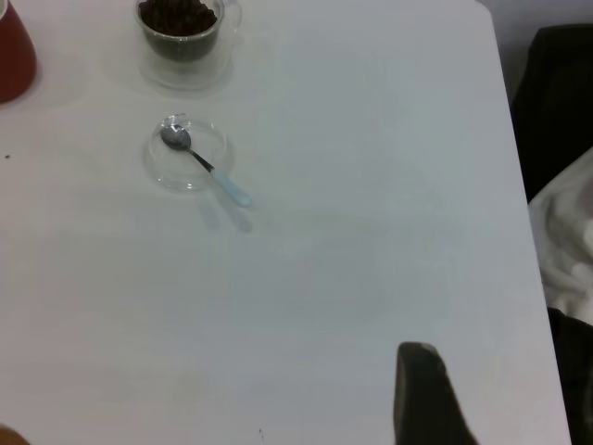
[INFO] depth reading for the spot at 536,40: 737 mm
[INFO] further back: the spot at 285,413 or the spot at 107,44: the spot at 107,44
[INFO] more distant: the spot at 470,393 or the spot at 290,121: the spot at 290,121
[INFO] the spot at 349,256 z distance from camera: 521 mm
[INFO] camera-to-spot at 222,132 distance: 582 mm
[INFO] line length the spot at 470,393 to the spot at 536,40: 495 mm
[INFO] spatial distance the spot at 107,44 to the spot at 285,413: 441 mm
